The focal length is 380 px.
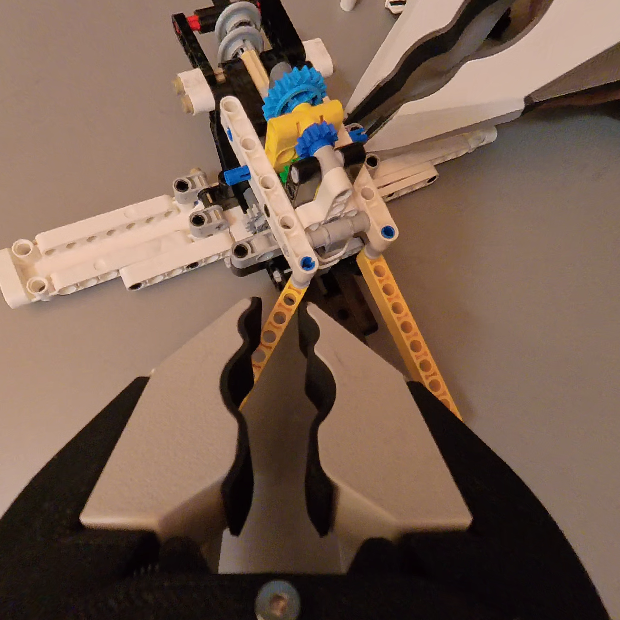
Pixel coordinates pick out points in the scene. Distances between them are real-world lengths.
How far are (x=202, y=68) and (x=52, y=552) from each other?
0.154 meters

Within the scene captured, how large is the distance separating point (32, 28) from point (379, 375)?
20.6 centimetres

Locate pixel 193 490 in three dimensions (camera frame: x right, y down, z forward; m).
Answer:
(-0.021, 0.032, 0.065)

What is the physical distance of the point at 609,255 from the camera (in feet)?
0.739

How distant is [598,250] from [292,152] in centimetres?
18.6

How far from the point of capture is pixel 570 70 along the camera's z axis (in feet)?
0.477

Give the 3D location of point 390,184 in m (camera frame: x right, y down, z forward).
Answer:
(0.036, -0.056, 0.184)

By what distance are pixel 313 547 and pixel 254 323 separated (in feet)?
0.349

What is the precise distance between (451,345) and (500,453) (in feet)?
0.189

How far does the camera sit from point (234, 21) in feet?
0.493

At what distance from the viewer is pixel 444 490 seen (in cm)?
6.8

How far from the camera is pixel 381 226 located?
0.458 feet

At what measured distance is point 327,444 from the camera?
76mm

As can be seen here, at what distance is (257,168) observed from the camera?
135 millimetres

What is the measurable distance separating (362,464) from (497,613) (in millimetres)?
29

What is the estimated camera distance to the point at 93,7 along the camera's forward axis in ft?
0.581

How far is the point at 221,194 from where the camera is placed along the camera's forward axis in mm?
162

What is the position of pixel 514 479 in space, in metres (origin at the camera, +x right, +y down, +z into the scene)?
(0.038, 0.032, 0.072)
